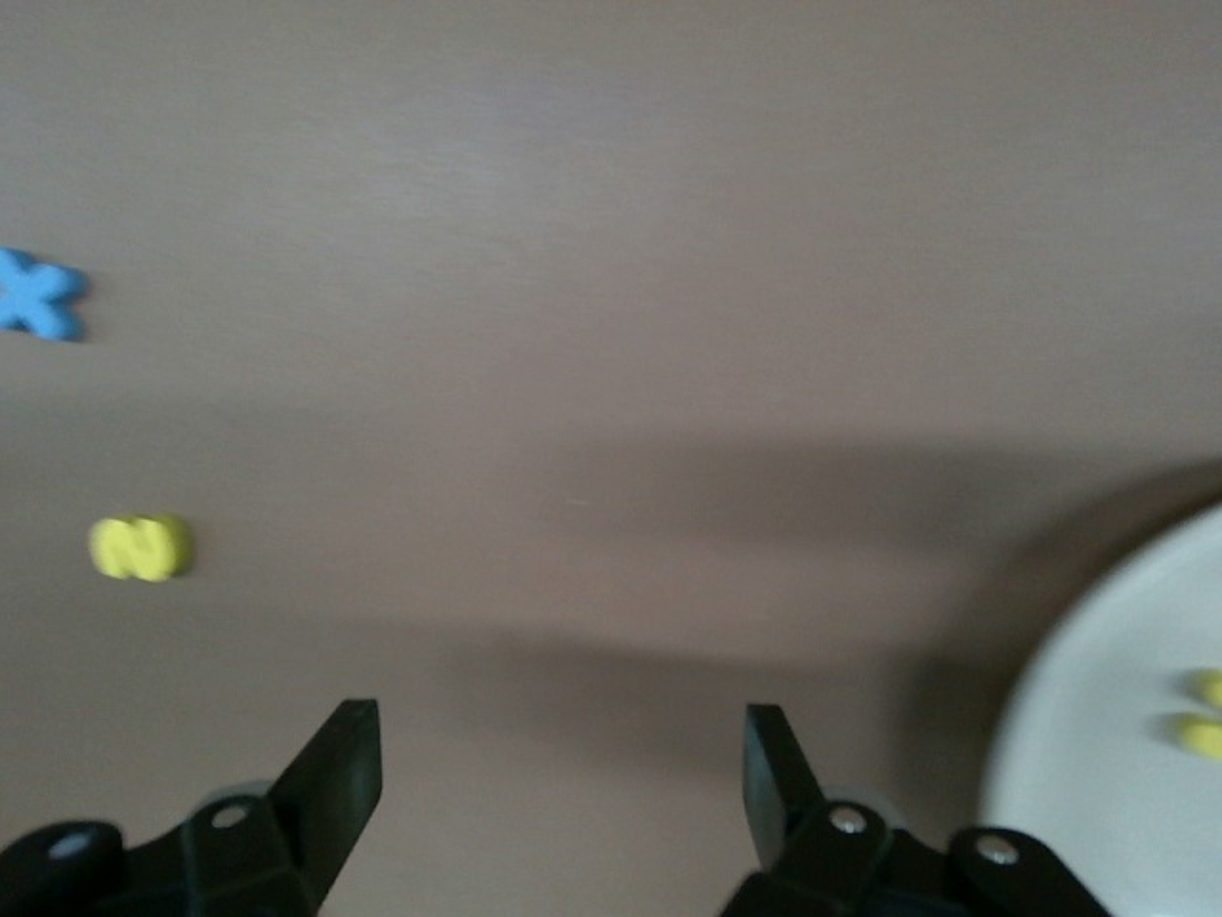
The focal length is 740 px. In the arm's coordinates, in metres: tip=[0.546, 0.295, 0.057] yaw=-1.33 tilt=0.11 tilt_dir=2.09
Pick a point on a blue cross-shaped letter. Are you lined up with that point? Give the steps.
Blue cross-shaped letter: at (35, 291)
Going straight down, the gripper lands at: (601, 624)
Offset right in the picture ≈ -0.167 m
Offset up in the picture ≈ 0.103 m
Picture right, in the arm's axes = (cos(yaw), sin(yaw)) = (cos(-1.33), sin(-1.33)) = (0.238, -0.971)
Picture up, in the arm's axes = (-sin(yaw), cos(yaw)) = (0.971, 0.238)
Move = offset right · picture right + offset up · picture up = -0.167 · (0.238, -0.971) + 0.103 · (0.971, 0.238) = (0.060, 0.187) m
New position = tip + move = (0.546, 0.295) + (0.060, 0.187) = (0.606, 0.482) m
Distance to move = √(0.060² + 0.187²) = 0.196 m
Lined up (within 0.02 m)? 0.196 ≥ 0.02, so no
